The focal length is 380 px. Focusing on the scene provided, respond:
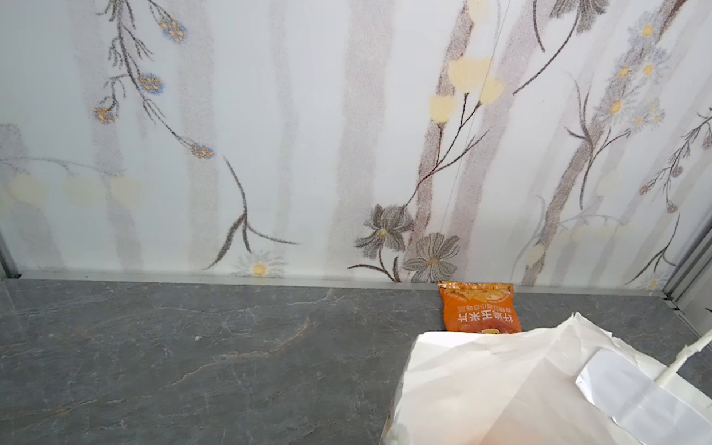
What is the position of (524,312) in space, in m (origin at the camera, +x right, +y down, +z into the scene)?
(0.298, 0.148, 0.627)

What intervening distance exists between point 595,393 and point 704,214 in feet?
2.407

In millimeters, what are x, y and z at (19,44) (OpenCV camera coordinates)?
(-326, -160, 451)

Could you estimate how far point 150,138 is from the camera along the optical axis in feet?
1.684

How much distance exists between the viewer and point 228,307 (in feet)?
1.784

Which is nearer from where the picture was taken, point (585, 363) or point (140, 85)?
point (585, 363)

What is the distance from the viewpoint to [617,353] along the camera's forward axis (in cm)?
21.0

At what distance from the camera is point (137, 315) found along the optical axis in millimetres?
516

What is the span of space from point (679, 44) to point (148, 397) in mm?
814

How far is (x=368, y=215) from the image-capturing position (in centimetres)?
60.5

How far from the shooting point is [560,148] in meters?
0.587

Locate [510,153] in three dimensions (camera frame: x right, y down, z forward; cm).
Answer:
(24.3, -9.9, 58.2)

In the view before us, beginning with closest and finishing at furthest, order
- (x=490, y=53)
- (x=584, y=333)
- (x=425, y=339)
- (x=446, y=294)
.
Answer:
1. (x=425, y=339)
2. (x=584, y=333)
3. (x=490, y=53)
4. (x=446, y=294)

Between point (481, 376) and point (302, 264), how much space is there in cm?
43.0

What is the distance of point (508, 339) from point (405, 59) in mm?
380

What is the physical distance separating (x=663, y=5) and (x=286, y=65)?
507mm

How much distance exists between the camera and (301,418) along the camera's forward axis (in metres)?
0.427

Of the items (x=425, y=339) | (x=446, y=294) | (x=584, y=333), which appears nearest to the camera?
(x=425, y=339)

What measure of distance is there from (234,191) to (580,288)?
0.675 meters

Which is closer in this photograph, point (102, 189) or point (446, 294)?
point (102, 189)

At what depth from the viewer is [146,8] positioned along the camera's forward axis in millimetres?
447

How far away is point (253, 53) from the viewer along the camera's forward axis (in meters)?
0.479

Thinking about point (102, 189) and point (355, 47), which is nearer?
point (355, 47)
